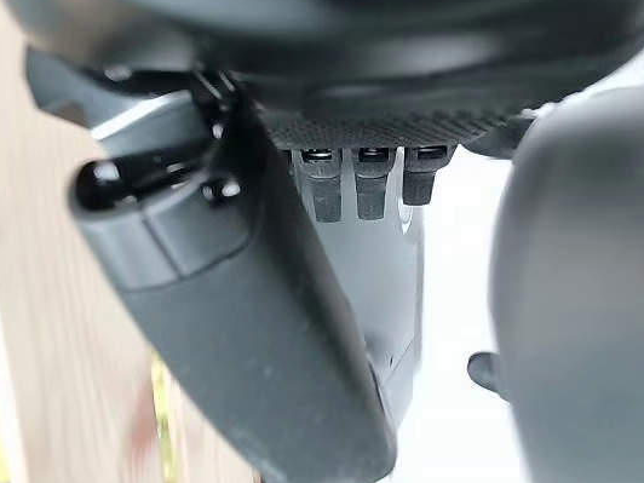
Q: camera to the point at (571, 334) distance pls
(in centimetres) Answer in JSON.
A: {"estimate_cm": 16}
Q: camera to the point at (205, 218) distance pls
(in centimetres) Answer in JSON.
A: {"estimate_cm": 6}
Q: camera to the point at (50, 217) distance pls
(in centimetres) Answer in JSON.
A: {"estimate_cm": 17}
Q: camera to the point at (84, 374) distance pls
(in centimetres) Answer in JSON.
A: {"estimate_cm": 19}
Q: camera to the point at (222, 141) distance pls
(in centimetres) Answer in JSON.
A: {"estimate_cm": 6}
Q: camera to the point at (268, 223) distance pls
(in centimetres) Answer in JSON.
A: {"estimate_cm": 7}
